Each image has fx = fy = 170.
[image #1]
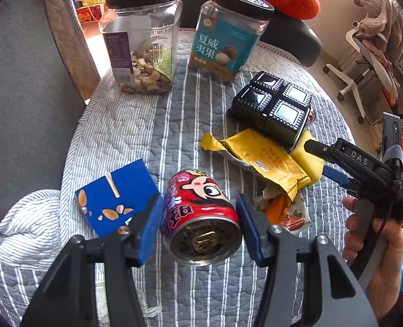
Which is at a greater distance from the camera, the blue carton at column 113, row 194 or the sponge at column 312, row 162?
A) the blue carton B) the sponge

B)

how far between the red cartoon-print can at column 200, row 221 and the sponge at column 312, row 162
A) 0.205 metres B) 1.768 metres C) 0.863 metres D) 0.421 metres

A)

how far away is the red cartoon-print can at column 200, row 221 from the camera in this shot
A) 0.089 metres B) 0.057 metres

A)

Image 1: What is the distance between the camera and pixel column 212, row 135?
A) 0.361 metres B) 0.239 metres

B)

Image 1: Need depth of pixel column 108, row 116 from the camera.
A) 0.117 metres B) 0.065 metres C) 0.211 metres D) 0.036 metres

C)

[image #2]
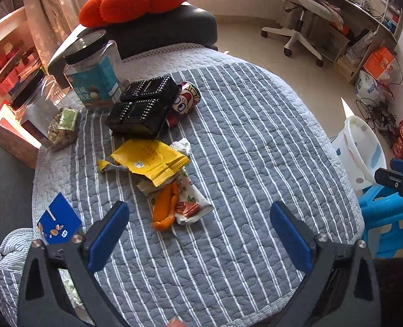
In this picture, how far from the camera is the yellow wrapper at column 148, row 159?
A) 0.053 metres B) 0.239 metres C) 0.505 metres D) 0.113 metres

B)

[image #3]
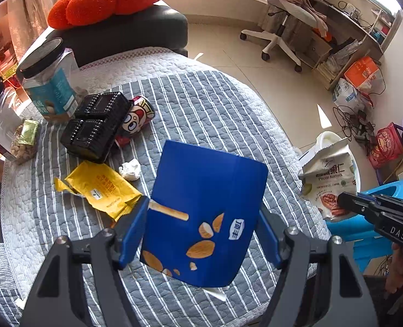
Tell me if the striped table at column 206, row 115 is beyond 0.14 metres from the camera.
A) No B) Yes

B)

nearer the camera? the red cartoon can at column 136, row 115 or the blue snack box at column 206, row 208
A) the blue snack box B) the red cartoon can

A)

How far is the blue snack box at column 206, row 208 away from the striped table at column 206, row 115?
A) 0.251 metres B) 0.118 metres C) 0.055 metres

A)

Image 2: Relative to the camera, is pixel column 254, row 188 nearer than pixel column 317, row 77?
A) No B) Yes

B)

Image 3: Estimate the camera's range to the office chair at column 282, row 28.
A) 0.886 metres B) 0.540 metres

A)

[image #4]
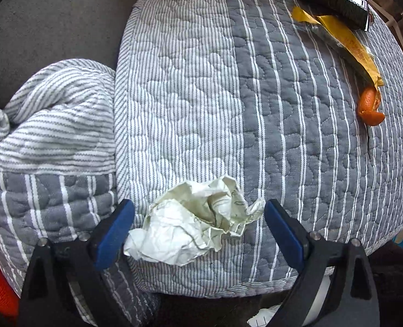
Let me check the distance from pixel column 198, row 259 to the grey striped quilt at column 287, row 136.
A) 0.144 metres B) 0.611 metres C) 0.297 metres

A)

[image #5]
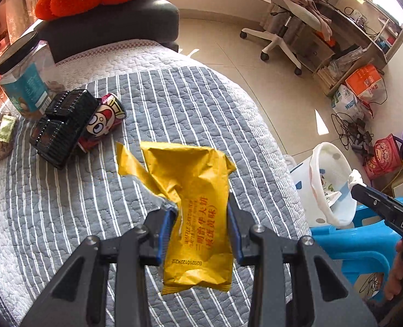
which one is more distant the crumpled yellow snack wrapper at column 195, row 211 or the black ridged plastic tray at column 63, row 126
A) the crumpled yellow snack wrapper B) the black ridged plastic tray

B)

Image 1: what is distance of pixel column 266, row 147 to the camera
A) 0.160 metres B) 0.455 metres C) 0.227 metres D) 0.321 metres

C)

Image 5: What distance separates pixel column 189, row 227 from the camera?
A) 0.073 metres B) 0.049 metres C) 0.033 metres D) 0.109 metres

D)

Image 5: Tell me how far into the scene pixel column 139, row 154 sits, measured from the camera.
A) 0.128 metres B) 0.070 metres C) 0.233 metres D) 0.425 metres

C)

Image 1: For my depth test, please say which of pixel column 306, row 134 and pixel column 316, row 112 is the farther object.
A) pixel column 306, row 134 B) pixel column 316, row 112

B)

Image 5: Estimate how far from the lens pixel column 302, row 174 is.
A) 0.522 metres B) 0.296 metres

B)

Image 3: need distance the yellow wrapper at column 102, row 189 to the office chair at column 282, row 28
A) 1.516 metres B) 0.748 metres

A)

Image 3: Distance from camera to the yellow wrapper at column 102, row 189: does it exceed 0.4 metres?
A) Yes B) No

B)

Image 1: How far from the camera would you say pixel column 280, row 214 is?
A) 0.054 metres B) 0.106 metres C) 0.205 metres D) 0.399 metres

C)

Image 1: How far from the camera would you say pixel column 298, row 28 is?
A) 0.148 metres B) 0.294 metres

B)

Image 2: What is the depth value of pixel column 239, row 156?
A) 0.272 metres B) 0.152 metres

A)

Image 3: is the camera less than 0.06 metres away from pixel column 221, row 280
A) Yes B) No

B)

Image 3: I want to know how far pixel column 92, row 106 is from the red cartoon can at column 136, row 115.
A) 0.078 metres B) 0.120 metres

A)

